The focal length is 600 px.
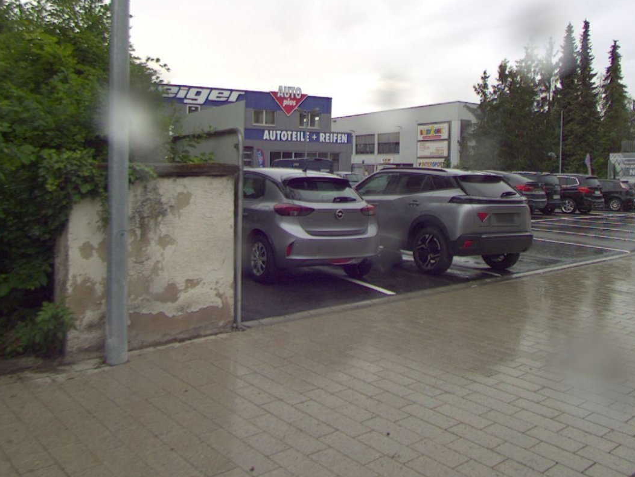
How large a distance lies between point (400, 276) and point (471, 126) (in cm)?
7264

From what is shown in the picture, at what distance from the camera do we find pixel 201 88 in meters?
53.1

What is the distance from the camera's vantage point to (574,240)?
14025mm

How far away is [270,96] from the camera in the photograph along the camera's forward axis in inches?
2228

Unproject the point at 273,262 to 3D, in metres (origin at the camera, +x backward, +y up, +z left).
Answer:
(-7.37, -0.27, 0.54)

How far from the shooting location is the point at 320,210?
7481 mm

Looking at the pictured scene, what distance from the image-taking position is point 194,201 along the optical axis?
502cm

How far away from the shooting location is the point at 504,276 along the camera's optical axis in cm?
920

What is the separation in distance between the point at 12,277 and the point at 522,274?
7463 mm

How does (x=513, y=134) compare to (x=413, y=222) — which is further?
(x=513, y=134)

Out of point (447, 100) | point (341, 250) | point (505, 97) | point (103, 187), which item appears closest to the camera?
point (103, 187)

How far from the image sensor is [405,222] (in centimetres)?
944

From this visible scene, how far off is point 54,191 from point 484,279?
6.35 metres

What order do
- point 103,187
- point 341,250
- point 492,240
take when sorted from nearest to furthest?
point 103,187, point 341,250, point 492,240

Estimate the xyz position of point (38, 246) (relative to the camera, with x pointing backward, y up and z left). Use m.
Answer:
(-4.52, -0.06, 2.15)

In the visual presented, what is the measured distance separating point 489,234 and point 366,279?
1898 millimetres

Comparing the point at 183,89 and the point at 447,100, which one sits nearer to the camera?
the point at 183,89

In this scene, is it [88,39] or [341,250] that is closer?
[88,39]

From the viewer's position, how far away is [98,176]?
4309mm

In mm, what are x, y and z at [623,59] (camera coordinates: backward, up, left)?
(-52083, 14897, -26371)

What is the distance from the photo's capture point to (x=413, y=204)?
928 centimetres

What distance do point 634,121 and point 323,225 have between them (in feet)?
174

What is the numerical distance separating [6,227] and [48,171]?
33.3 inches
